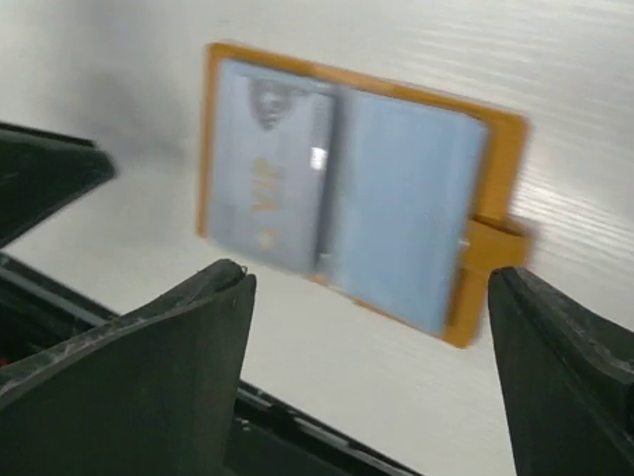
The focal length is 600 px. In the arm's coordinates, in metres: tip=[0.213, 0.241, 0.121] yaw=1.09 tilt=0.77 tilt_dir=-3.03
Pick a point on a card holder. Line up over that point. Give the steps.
Card holder: at (359, 176)
Going straight down, the gripper lands at: (502, 187)
Error right in the image ≈ -0.062 m
Error up in the image ≈ 0.000 m
Image right, in the arm's axes = (cos(yaw), sin(yaw)) = (cos(1.09), sin(1.09)) = (0.462, 0.887)
Image up, in the arm's axes = (-sin(yaw), cos(yaw)) = (-0.887, 0.462)
Move = error right * image right + error up * image up = -0.062 * (0.462, 0.887) + 0.000 * (-0.887, 0.462) = (-0.029, -0.055) m
Target = tip + move = (0.213, 0.241) + (-0.029, -0.055) = (0.184, 0.186) m
Length of the move = sqrt((-0.029)^2 + (-0.055)^2) = 0.062 m
Lined up before the move (within 0.02 m)? 0.062 >= 0.02, so no
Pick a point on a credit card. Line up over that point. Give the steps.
Credit card: at (273, 106)
Going straight down, the gripper lands at: (502, 187)
Error right in the image ≈ -0.106 m
Error up in the image ≈ 0.028 m
Image right, in the arm's axes = (cos(yaw), sin(yaw)) = (cos(1.09), sin(1.09)) = (0.462, 0.887)
Image up, in the arm's axes = (-sin(yaw), cos(yaw)) = (-0.887, 0.462)
Move = error right * image right + error up * image up = -0.106 * (0.462, 0.887) + 0.028 * (-0.887, 0.462) = (-0.074, -0.081) m
Target = tip + move = (0.213, 0.241) + (-0.074, -0.081) = (0.139, 0.160) m
Length of the move = sqrt((-0.074)^2 + (-0.081)^2) = 0.110 m
Lined up before the move (within 0.02 m)? 0.110 >= 0.02, so no
